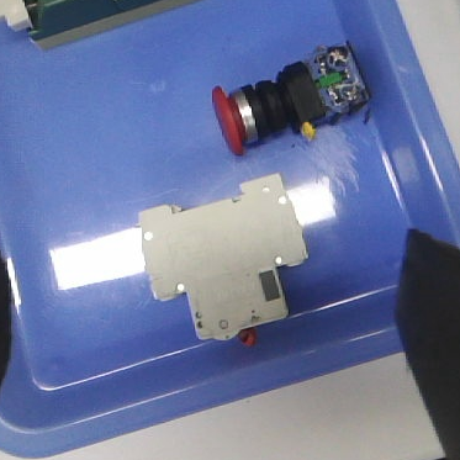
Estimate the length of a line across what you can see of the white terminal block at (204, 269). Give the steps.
Actual size ≈ 7.8 cm
Edges: (150, 285), (305, 241)
Size in the image = √((305 - 150)² + (285 - 241)²) = 161 px
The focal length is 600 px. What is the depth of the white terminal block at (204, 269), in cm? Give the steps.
Depth = focal length × actual size / size in the image = 600 × 7.8 / 161 = 29.1 cm
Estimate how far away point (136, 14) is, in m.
0.349
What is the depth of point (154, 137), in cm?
34.5
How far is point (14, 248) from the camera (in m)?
0.340
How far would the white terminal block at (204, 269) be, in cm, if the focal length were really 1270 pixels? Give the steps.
Depth = focal length × actual size / size in the image = 1270 × 7.8 / 161 = 61.5 cm
